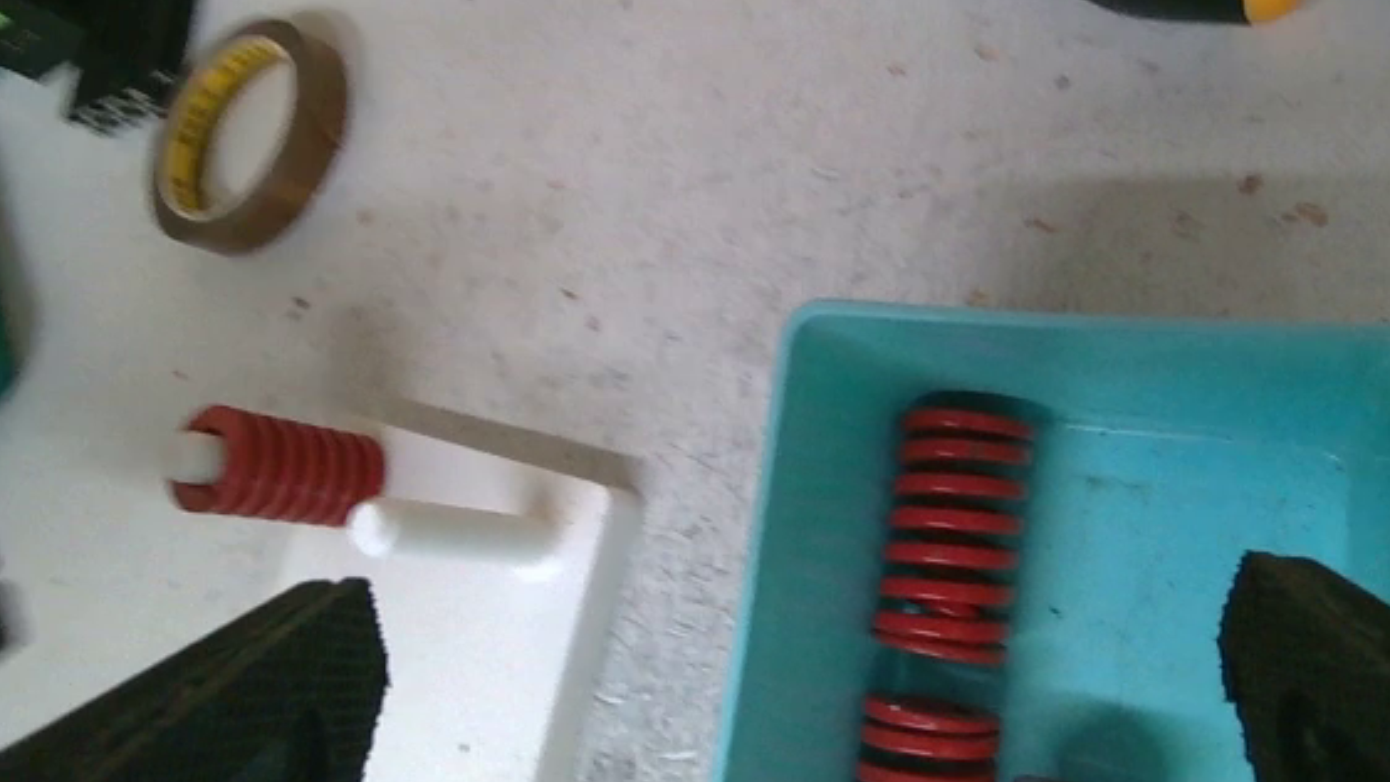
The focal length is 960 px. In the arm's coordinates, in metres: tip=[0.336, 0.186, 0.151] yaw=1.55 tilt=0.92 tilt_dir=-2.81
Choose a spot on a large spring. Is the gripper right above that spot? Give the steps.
Large spring: pixel (960, 530)
Going straight down, the gripper lands at: (1054, 638)
Gap right in the image ≈ -0.012 m
Gap up in the image ≈ 0.022 m
Image right, in the arm's axes = (cos(yaw), sin(yaw)) = (cos(1.55), sin(1.55)) = (0.021, 1.000)
Image up, in the arm's axes = (-sin(yaw), cos(yaw)) = (-1.000, 0.021)
Move = gap right × image right + gap up × image up = -0.012 × (0.021, 1.000) + 0.022 × (-1.000, 0.021) = (-0.022, -0.012) m
Target = tip + move = (0.336, 0.186) + (-0.022, -0.012) = (0.314, 0.174) m
Length of the move = √((-0.022)² + (-0.012)²) = 0.025 m
Lined up (within 0.02 m)? 0.025 ≥ 0.02, so no
